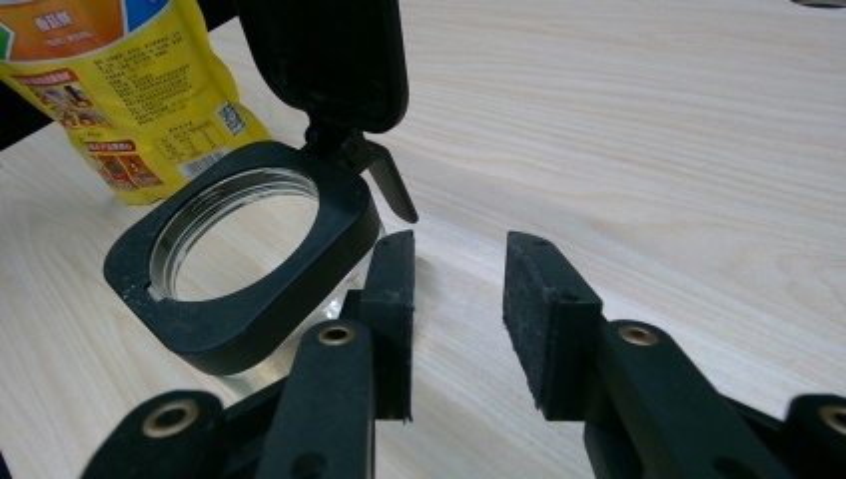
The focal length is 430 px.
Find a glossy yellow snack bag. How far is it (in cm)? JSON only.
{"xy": [110, 62], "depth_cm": 22.8}
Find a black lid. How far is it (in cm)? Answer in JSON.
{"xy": [324, 42], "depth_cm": 13.2}
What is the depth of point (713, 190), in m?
0.213
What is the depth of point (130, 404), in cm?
19.9
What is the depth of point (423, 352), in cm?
18.7
